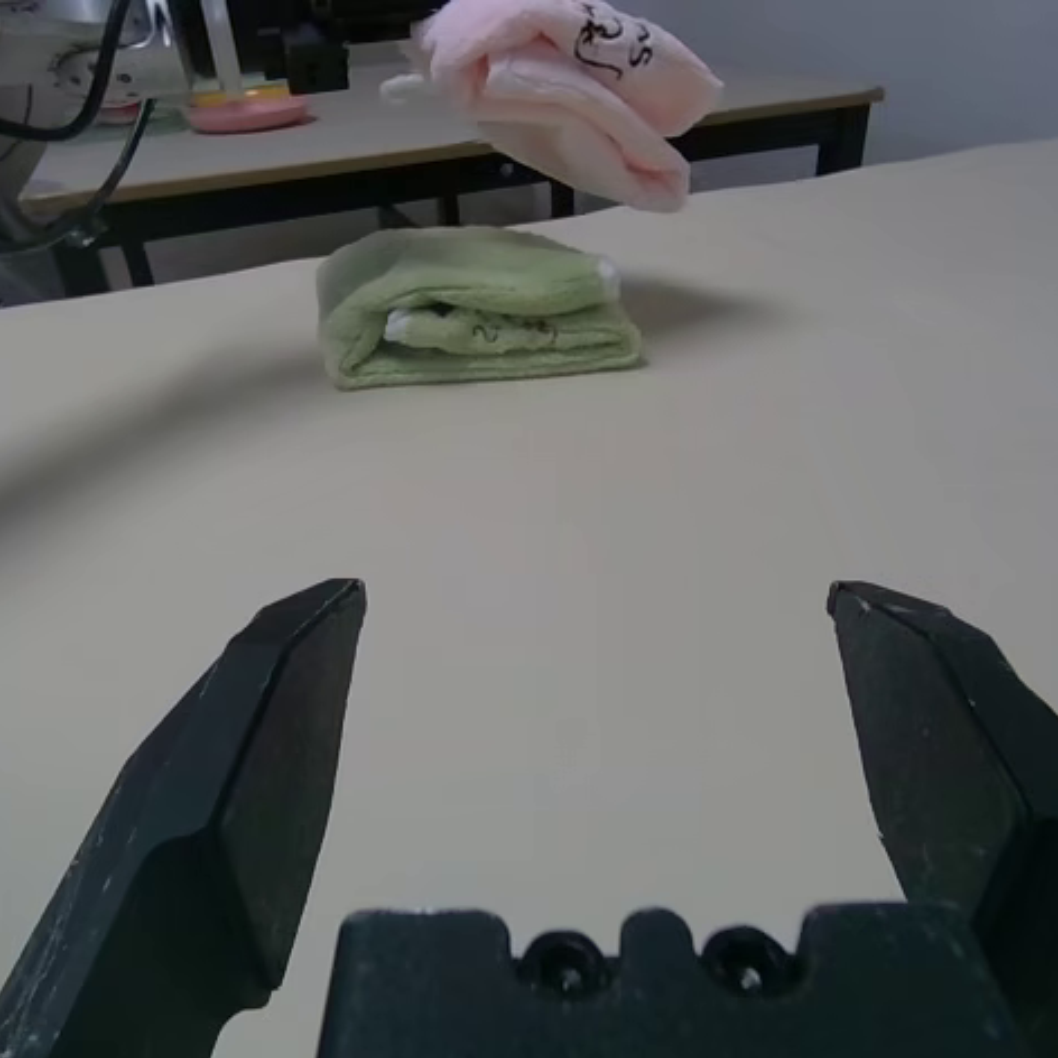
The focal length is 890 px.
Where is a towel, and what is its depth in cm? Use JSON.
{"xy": [420, 303], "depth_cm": 45.7}
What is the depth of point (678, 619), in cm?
29.5
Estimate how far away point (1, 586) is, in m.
0.331
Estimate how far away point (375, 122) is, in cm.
136.6
